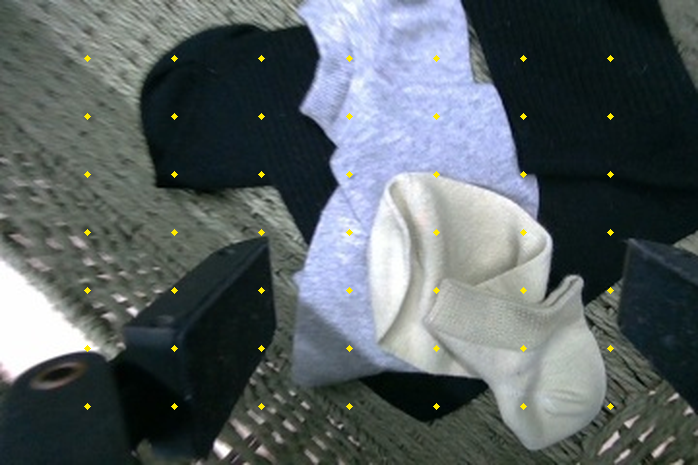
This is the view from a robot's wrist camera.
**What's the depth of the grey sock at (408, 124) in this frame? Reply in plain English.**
6.7 inches from the camera.

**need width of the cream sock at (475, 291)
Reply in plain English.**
2.8 inches, roughly.

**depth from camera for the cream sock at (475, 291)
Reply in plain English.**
About 6.1 inches.

